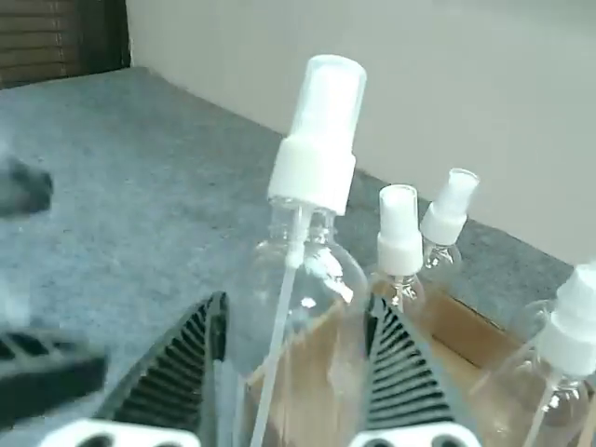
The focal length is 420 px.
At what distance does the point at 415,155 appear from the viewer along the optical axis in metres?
0.486

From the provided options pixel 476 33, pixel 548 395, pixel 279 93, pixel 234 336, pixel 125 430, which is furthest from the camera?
pixel 279 93

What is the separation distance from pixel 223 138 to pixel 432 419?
0.504 meters

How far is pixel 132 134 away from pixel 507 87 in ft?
1.384

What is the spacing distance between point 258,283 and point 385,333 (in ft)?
0.116

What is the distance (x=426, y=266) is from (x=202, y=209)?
0.236 meters

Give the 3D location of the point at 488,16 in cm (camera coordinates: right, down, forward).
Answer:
(17.1, -19.5, 39.6)

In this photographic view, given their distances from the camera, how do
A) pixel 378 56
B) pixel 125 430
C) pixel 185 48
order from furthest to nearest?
pixel 185 48 > pixel 378 56 > pixel 125 430

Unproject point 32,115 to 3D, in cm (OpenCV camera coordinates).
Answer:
(-33.9, -13.4, 51.8)

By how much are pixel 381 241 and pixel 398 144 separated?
0.306m

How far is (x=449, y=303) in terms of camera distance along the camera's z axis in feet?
0.989

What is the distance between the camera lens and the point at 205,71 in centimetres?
62.7

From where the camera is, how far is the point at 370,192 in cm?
48.5

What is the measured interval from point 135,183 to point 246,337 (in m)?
0.368

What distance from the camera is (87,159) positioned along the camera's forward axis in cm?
45.4

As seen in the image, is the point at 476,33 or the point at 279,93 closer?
the point at 476,33

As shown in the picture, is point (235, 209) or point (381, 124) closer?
point (235, 209)

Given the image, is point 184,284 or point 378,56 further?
point 378,56

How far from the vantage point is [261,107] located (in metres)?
0.589

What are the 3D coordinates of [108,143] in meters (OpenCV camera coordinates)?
(-0.230, -0.093, 0.488)

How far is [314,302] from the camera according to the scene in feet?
0.354

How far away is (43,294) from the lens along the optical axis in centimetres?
30.1

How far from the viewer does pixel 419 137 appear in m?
0.475
